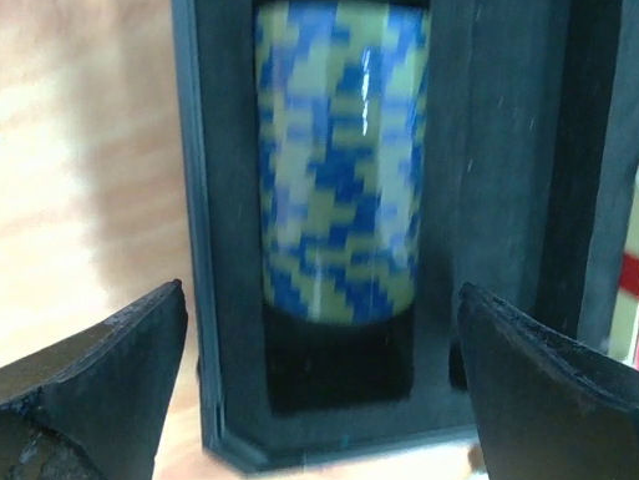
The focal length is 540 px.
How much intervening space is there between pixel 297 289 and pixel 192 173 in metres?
0.04

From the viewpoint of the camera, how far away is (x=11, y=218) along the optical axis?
165 millimetres

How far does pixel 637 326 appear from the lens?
153mm

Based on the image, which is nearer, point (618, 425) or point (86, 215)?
point (618, 425)

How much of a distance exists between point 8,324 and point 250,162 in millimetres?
108

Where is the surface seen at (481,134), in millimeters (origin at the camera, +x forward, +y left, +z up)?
(154, -47, 31)

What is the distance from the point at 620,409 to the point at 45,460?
3.04 inches

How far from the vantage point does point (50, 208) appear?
0.546 feet

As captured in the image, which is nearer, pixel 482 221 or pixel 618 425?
pixel 618 425

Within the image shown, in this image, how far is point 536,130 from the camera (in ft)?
0.52

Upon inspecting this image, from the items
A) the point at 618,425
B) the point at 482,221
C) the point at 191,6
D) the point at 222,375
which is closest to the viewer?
the point at 618,425

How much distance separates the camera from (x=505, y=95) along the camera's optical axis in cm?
15.2

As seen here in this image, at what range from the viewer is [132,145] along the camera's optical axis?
166 millimetres

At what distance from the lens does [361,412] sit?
151 millimetres

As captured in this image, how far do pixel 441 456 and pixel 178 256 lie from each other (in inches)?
5.55

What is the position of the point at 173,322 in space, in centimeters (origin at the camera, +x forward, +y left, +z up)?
(13.5, 3.6, -2.0)

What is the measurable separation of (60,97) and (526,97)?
0.14 meters

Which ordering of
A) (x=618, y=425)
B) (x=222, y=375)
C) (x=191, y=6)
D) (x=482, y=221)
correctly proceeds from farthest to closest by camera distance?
(x=482, y=221)
(x=222, y=375)
(x=191, y=6)
(x=618, y=425)

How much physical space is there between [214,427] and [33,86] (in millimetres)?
109

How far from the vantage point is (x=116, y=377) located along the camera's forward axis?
3.85 inches

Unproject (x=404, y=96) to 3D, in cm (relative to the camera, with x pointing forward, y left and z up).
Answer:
(11.2, -1.8, 3.0)

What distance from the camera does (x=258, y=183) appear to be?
127 mm

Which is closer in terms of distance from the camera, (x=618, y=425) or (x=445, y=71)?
(x=618, y=425)
